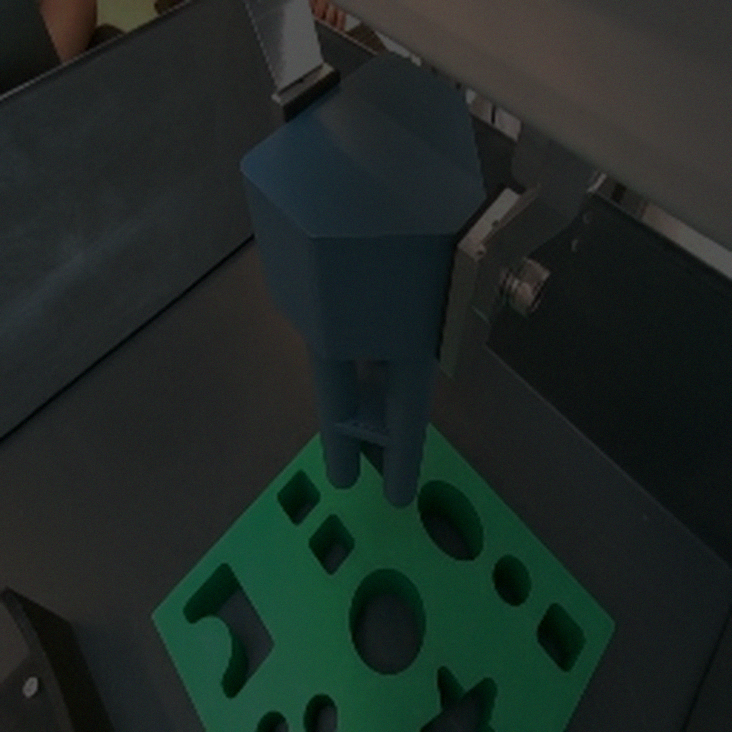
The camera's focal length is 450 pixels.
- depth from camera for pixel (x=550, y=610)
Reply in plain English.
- I'd say 31.7cm.
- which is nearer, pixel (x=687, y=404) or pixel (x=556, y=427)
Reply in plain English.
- Pixel (x=687, y=404).
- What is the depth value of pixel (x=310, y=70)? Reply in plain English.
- Its depth is about 13.7cm.
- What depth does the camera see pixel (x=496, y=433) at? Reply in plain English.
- 42.4cm, roughly.
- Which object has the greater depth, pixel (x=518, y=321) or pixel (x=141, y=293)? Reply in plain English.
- Pixel (x=141, y=293).
